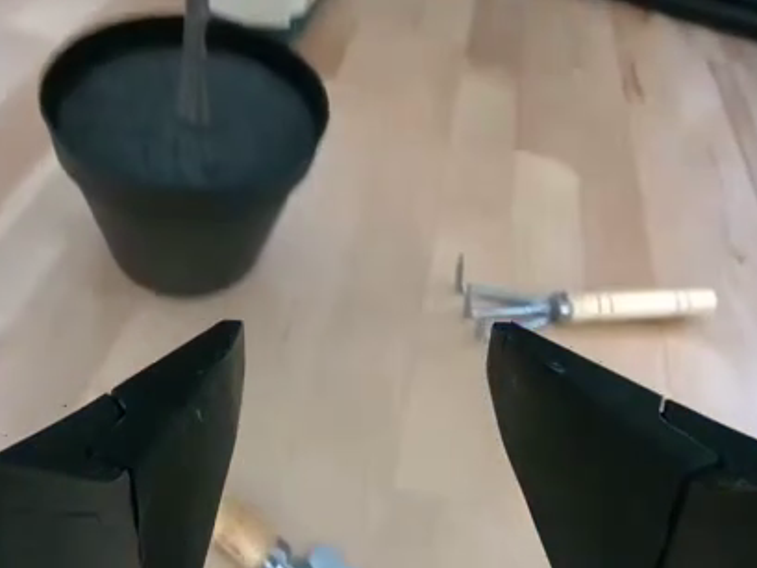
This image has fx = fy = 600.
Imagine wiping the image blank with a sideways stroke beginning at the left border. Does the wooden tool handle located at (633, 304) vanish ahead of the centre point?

no

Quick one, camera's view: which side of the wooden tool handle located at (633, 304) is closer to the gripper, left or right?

left

